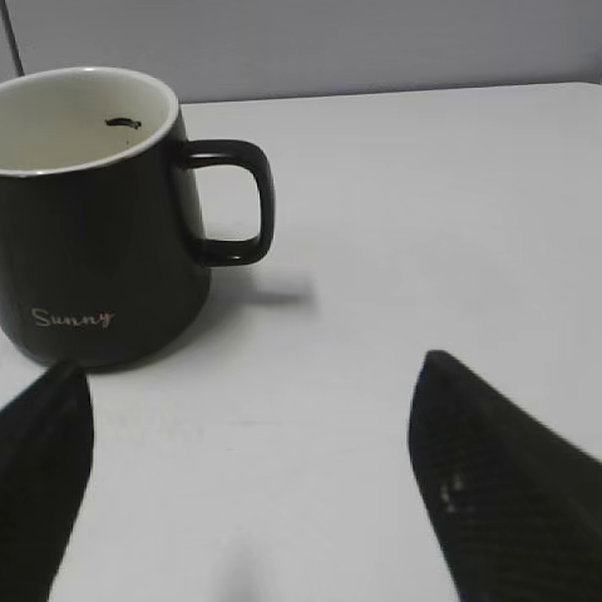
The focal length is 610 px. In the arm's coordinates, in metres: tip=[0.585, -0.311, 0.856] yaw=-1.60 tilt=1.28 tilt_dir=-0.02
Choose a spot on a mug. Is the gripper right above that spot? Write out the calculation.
Mug: at (83, 220)
Spot straight below the gripper: (267, 588)
Gap right in the image ~ -0.053 m
Gap up in the image ~ 0.086 m
Image right, in the arm's axes = (cos(yaw), sin(yaw)) = (cos(-1.60), sin(-1.60)) = (-0.029, -1.000)
Image up, in the arm's axes = (-sin(yaw), cos(yaw)) = (1.000, -0.029)
Move = gap right * image right + gap up * image up = -0.053 * (-0.029, -1.000) + 0.086 * (1.000, -0.029) = (0.088, 0.051) m
Goal = tip + move = (0.585, -0.311) + (0.088, 0.051) = (0.673, -0.260) m
Length of the move = sqrt(0.088**2 + 0.051**2) = 0.102 m
Lined up (within 0.02 m)? 0.102 >= 0.02, so no
